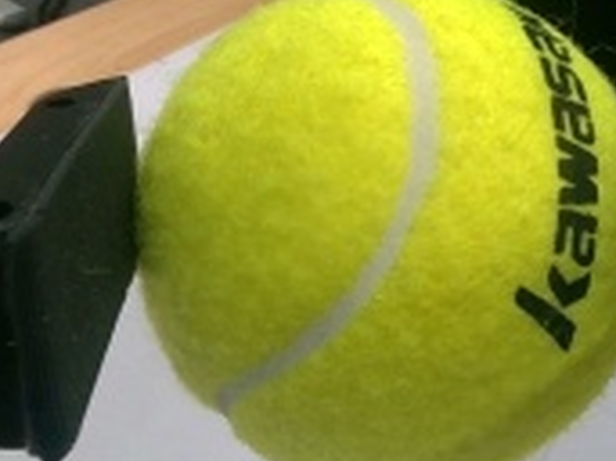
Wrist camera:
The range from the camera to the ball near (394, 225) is 67 mm.
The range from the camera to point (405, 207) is 67 mm.
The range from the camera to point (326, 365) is 72 mm.
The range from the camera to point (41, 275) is 72 mm.
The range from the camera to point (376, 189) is 67 mm.
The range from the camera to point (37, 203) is 72 mm.
